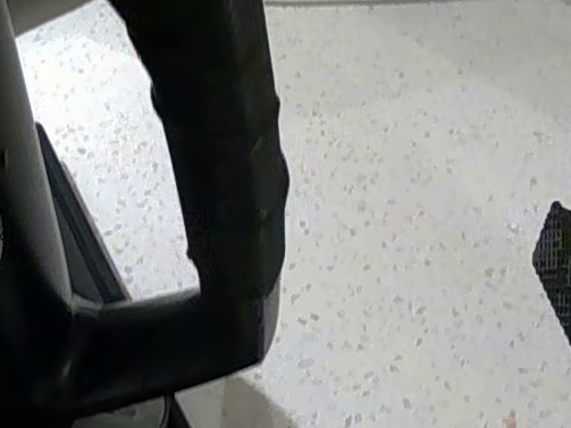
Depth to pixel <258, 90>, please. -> 132 mm.
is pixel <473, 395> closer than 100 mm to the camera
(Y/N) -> N.
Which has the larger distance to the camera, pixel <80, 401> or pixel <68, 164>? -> Pixel <68, 164>.
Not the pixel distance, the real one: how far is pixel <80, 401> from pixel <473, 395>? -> 146 mm.
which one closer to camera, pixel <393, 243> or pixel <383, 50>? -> Pixel <393, 243>.
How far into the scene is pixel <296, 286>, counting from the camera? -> 298 mm.
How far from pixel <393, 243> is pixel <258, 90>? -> 200 mm.
